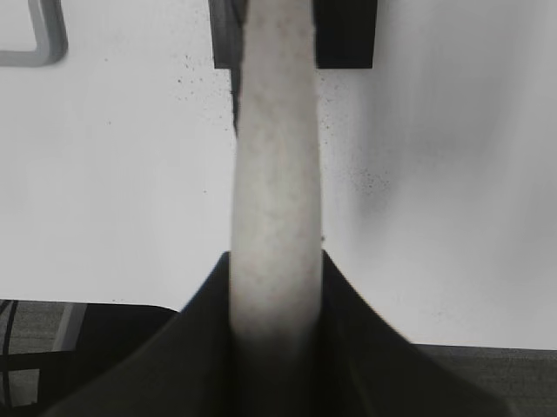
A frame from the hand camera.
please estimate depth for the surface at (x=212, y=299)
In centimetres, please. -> roughly 9.0 cm
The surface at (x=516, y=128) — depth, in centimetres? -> roughly 22.4 cm
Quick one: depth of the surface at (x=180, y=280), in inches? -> roughly 11.3 in
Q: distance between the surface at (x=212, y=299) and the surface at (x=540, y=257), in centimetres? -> roughly 24.2 cm
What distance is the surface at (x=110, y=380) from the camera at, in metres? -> roughly 0.064 m
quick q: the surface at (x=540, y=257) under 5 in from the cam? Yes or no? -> no
